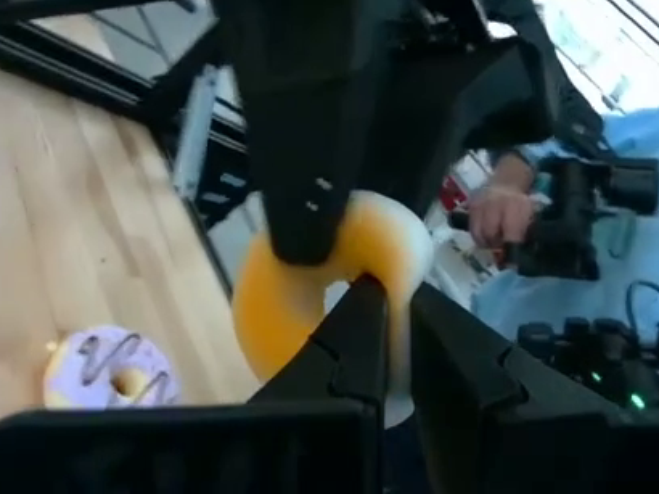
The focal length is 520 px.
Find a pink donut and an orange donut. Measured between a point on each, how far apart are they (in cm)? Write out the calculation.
Pink donut: pixel (108, 372), depth ≈ 30.4 cm
Orange donut: pixel (383, 243), depth ≈ 10.8 cm
Gap in the image plane ≈ 17.4 cm
Depth gap = 30.4 - 10.8 = 19.6 cm
Total distance = √(gap in the image plane² + depth gap²) = √(17.4² + 19.6²) = 26.2 cm
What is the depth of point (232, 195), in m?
0.709
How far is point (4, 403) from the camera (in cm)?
29.2
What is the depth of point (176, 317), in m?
0.433
